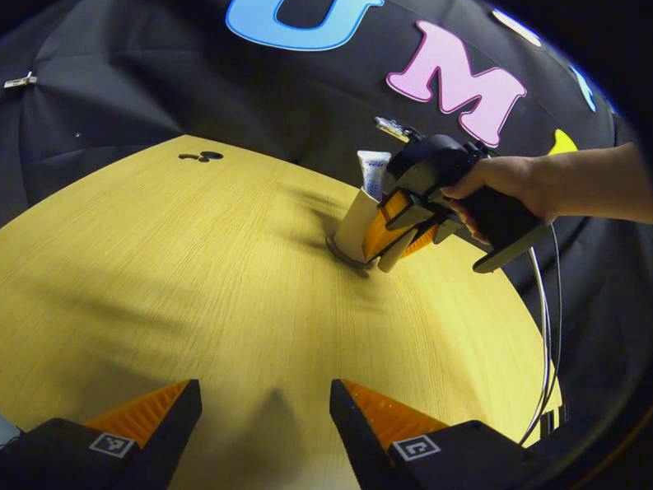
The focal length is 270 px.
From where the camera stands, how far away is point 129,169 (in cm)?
34.5

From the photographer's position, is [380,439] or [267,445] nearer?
[380,439]

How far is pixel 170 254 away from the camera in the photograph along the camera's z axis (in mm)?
239

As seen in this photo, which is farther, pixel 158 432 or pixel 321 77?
pixel 321 77

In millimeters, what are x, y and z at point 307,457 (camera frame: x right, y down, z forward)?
(-2, 173, 132)

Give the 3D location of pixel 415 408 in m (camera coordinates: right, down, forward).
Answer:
(0.102, 0.180, 0.210)

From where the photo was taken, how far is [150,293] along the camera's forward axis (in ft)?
0.624

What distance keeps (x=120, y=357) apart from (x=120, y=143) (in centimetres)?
60.5

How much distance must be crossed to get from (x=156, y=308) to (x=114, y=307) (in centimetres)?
3.8

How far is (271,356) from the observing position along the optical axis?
198 mm

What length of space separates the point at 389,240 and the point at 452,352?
0.200m

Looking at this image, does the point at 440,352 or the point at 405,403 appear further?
the point at 440,352

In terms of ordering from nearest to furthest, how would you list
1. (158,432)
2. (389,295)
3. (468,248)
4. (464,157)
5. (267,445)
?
(158,432)
(267,445)
(464,157)
(389,295)
(468,248)

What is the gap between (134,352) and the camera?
0.141m

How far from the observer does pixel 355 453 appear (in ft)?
0.276

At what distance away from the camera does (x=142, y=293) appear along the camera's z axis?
0.186 metres

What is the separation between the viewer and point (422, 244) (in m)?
0.310

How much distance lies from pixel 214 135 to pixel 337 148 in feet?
1.032

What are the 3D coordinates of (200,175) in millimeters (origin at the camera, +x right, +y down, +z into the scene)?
(-216, -146, 416)

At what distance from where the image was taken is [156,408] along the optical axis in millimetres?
80

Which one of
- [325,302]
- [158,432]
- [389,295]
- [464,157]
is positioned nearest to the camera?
[158,432]

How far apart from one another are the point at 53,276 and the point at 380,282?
39.7cm

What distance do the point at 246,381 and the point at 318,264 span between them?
0.654 ft
